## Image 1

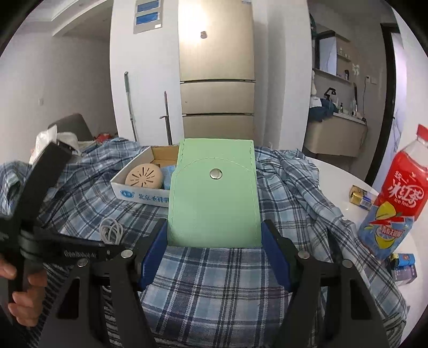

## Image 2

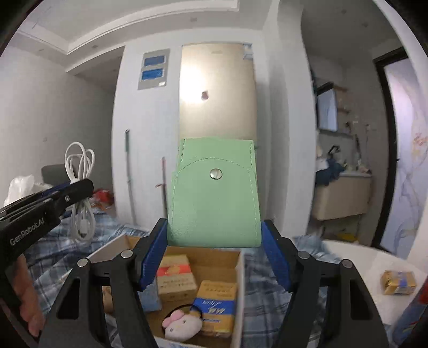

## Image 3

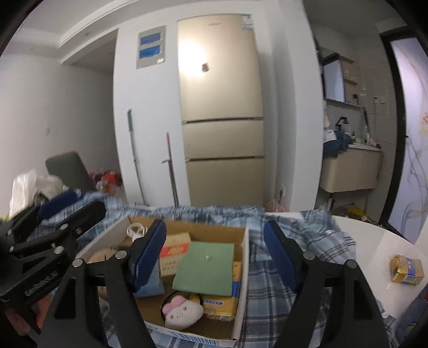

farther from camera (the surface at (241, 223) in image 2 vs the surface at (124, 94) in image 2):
the surface at (124, 94) in image 2
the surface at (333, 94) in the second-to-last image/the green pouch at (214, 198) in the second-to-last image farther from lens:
the surface at (333, 94) in the second-to-last image
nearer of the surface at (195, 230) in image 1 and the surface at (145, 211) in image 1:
the surface at (195, 230) in image 1
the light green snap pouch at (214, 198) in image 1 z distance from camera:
5 inches
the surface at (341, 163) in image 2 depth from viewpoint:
58 inches
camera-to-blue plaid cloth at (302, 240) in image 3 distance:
9 inches
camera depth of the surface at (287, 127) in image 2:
44 inches
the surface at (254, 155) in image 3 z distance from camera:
40 inches
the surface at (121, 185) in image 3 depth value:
104 inches
